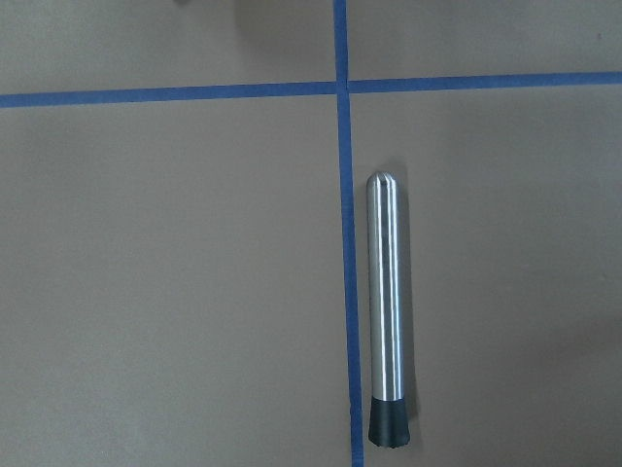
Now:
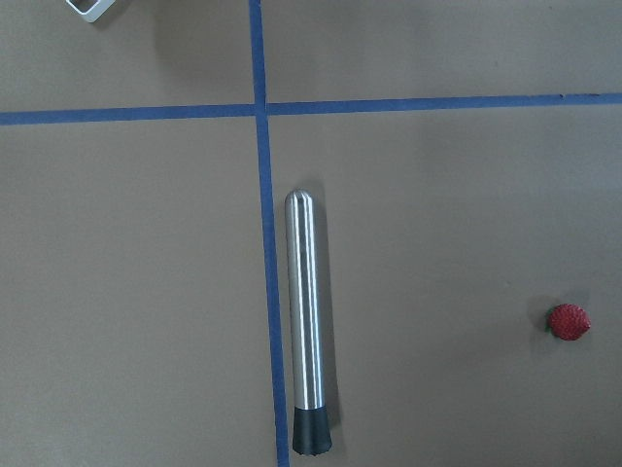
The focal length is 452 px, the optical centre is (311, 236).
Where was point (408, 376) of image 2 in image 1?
[491, 370]
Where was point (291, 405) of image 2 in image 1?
[367, 395]
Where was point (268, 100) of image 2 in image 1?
[350, 77]
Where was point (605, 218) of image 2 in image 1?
out of view
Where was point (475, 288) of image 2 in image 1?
[567, 280]
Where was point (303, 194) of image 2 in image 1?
[387, 176]
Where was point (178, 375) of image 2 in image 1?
[253, 359]
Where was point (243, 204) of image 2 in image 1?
[322, 187]
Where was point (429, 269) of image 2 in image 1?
[517, 258]
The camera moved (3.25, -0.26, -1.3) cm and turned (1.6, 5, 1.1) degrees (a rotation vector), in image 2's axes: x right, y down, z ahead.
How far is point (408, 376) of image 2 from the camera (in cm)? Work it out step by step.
Same point in image 1: (491, 370)
Lens distortion: small
With the camera's turn undone = (491, 370) rotated by (-1.6, -5, -1.1) degrees = (451, 376)
Parallax in x = 451 - 408 = 43 px
Pixels from centre = 451 - 311 = 140 px
Depth = (focal length × move right - pixels from centre × move ahead) / parallax = (452 × 3.25 - 140 × (-1.3)) / 43 = (1469 - (-182)) / 43 = 1651 / 43 = 38.4 cm
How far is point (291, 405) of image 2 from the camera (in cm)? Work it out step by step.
Same point in image 1: (367, 395)
Lens distortion: small
With the camera's turn undone = (367, 395) rotated by (-1.6, -5, -1.1) degrees = (331, 407)
Parallax in x = 331 - 291 = 40 px
Pixels from centre = 331 - 311 = 20 px
Depth = (focal length × move right - pixels from centre × move ahead) / parallax = (452 × 3.25 - 20 × (-1.3)) / 40 = (1469 - (-26)) / 40 = 1495 / 40 = 37.4 cm
